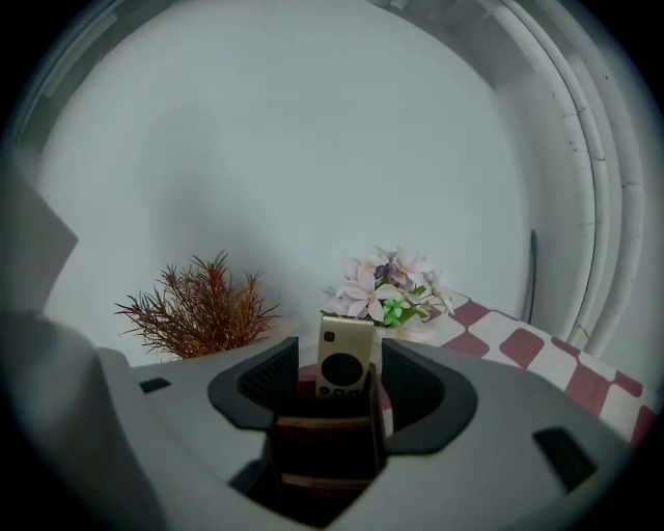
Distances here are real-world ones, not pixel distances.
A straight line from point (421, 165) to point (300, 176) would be 273 millimeters long.
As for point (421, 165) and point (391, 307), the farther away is point (421, 165).
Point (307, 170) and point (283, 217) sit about 98 millimeters from each other.
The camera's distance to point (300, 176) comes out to 262 millimeters.
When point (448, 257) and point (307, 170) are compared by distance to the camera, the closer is point (307, 170).
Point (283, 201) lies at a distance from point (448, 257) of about 410 millimeters.
